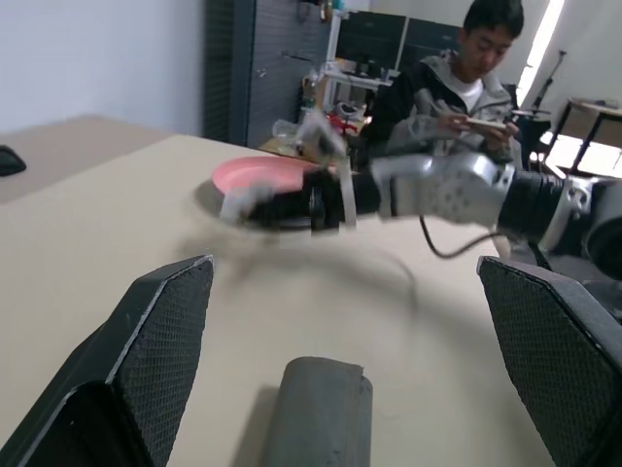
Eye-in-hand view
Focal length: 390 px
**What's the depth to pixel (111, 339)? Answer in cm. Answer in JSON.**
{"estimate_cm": 6.2}

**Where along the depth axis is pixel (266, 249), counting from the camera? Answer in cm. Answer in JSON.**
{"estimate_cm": 42.9}

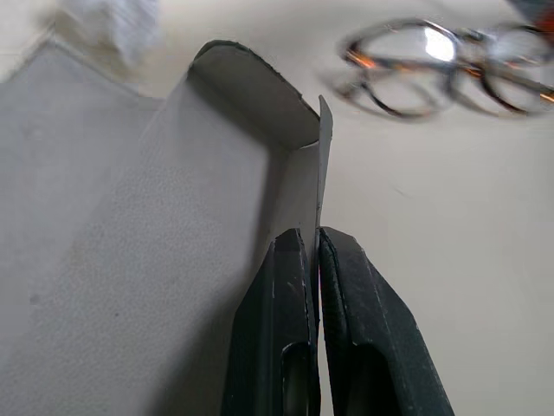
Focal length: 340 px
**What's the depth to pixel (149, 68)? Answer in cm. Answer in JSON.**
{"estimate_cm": 16.0}

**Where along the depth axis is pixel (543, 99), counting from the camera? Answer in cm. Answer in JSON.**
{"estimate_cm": 18.3}

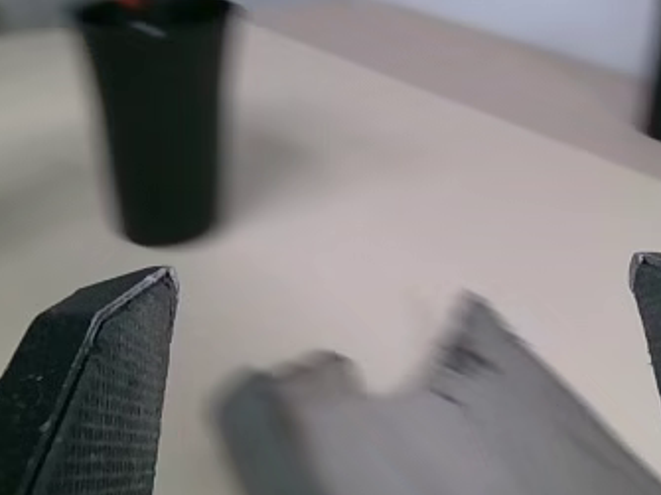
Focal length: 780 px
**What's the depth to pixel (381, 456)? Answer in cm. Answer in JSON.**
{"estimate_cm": 27.7}

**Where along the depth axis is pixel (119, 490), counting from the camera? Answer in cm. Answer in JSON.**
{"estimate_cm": 7.6}

